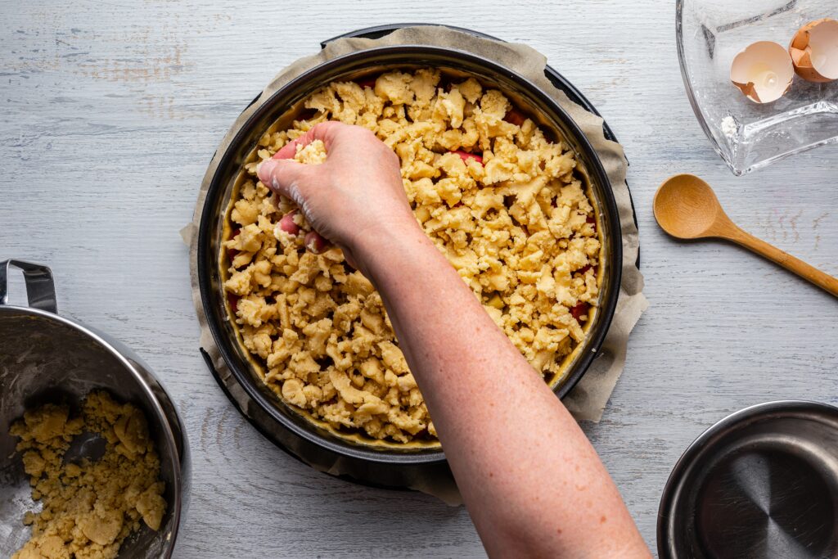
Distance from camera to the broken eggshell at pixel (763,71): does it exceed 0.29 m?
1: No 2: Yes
2
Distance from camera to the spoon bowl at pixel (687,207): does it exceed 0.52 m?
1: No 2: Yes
2
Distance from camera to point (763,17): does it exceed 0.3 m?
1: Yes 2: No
1
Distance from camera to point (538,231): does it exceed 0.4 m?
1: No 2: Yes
2
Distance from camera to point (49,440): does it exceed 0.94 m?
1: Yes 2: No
2
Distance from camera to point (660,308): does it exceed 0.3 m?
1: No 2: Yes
2
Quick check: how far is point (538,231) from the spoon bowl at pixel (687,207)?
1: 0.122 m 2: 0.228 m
1
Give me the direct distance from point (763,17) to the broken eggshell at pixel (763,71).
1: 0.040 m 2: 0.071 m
1
